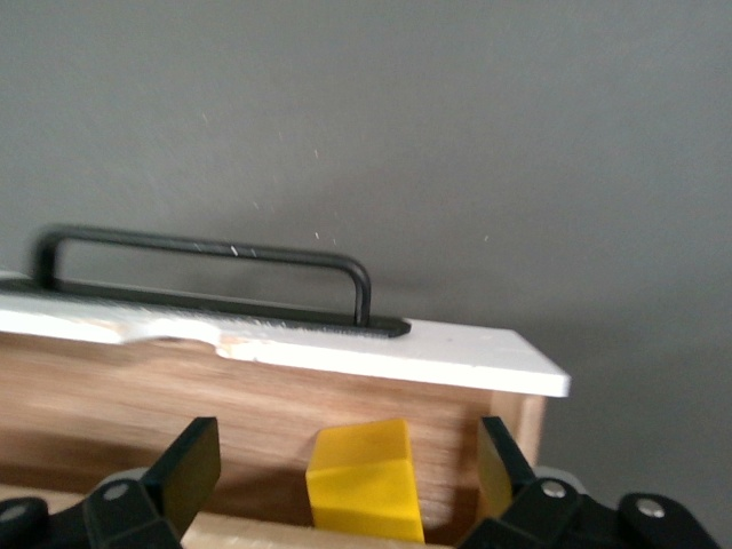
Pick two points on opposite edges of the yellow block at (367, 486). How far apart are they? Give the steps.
True size: about 5.1 cm
Opposite edges: (308, 495), (416, 479)
Size in the image = sqrt((416 - 308)^2 + (495 - 479)^2) = 109 px
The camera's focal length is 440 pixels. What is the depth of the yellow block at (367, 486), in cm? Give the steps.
Distance = focal length * true size / size in the image = 440 * 5.1 / 109 = 20.6 cm
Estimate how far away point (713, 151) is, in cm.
34.4
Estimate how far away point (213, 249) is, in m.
0.206
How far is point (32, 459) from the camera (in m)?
0.252
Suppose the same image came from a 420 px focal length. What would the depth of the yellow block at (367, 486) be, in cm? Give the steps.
Distance = focal length * true size / size in the image = 420 * 5.1 / 109 = 19.7 cm
